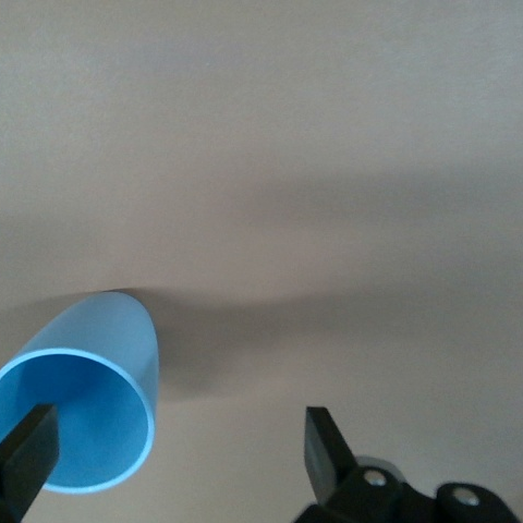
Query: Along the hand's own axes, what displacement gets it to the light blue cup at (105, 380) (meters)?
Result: 0.058 meters left; 0.029 meters down; 0.108 meters forward
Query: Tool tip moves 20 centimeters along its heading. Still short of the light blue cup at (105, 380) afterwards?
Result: no
